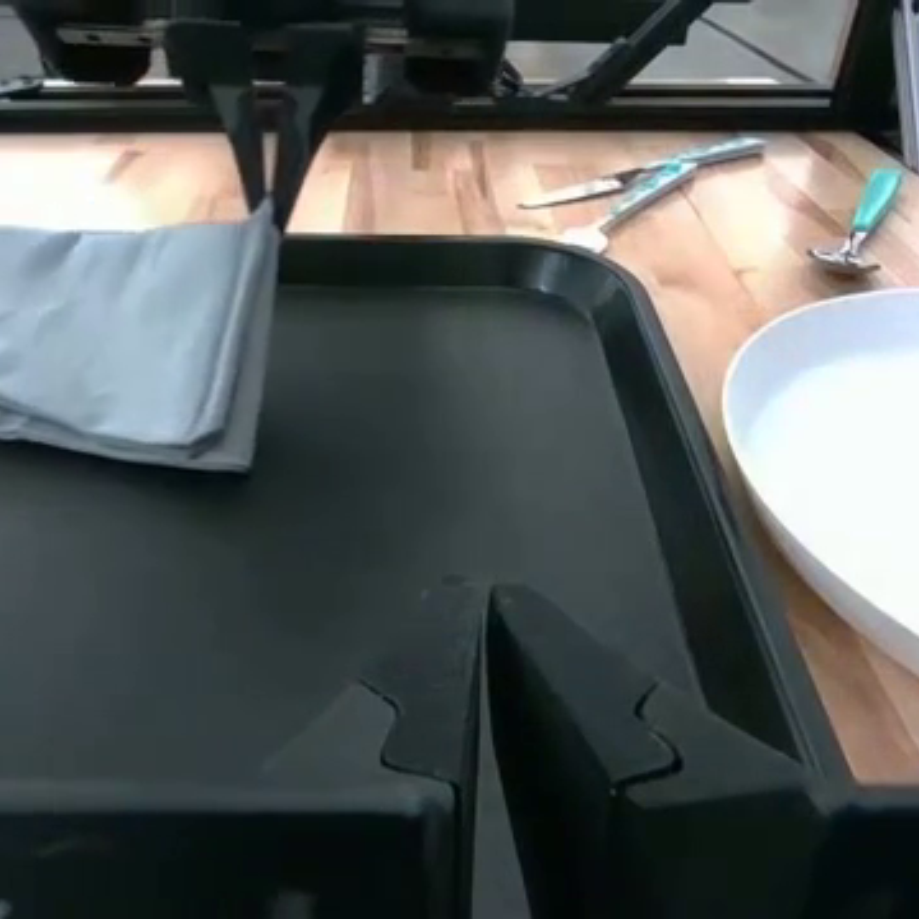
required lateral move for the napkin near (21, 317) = left
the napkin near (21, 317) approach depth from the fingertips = 232 millimeters
